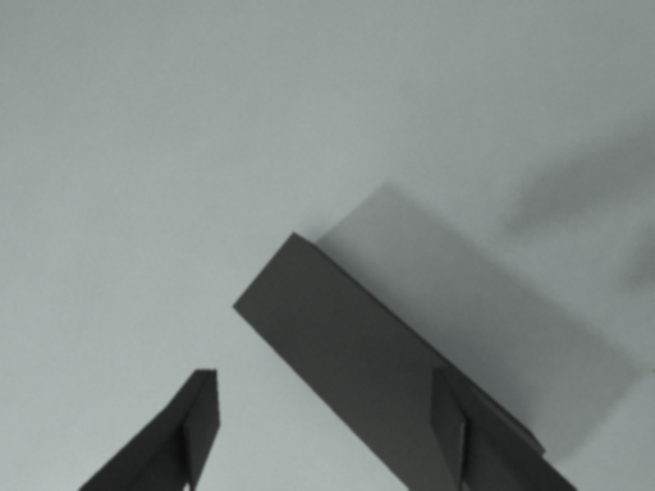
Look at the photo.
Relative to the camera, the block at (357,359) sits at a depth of 16.9 centimetres.
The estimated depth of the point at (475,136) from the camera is 20.2 centimetres.
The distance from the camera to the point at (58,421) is 24.0 centimetres.
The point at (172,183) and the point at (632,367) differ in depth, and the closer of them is the point at (632,367).
